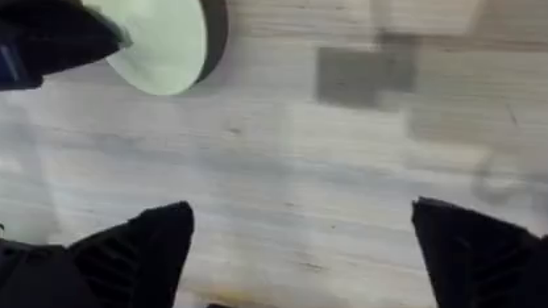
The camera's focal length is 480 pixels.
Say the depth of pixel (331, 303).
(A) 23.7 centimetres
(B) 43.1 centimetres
B
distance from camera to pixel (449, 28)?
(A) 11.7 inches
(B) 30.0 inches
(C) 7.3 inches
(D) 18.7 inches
A
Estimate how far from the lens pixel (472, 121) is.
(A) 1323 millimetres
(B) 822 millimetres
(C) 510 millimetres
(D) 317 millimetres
D
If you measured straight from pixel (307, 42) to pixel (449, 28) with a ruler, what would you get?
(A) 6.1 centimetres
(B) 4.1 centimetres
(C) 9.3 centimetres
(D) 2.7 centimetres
C
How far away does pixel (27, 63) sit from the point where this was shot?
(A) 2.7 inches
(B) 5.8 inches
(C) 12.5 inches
C
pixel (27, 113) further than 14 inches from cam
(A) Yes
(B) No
A
